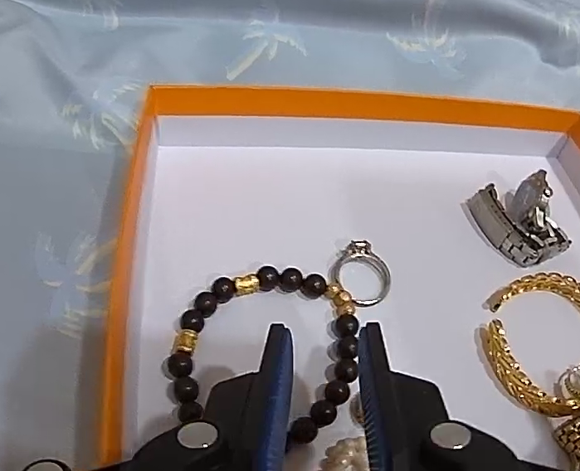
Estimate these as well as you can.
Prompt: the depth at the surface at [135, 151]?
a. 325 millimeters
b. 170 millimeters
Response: b. 170 millimeters

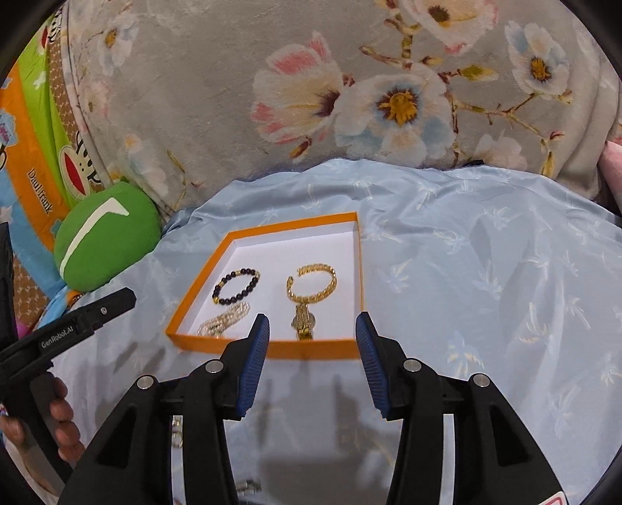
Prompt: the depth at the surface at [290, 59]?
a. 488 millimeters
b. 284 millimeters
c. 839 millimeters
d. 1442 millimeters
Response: b. 284 millimeters

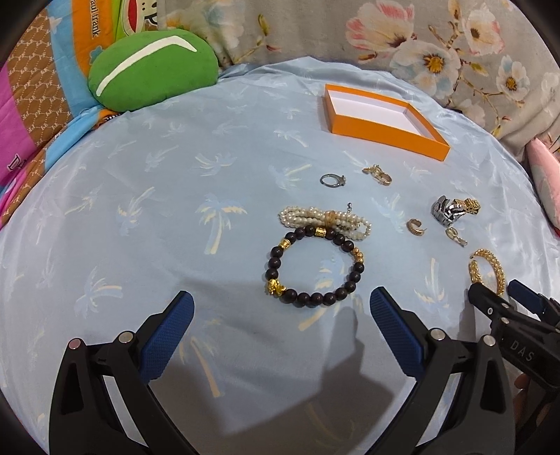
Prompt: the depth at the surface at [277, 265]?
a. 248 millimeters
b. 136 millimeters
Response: b. 136 millimeters

